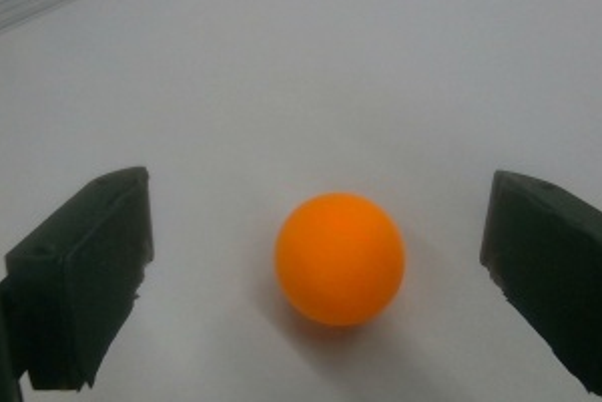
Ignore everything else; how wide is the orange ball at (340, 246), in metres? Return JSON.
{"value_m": 0.038}
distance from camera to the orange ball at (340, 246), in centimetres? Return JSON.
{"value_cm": 12.5}
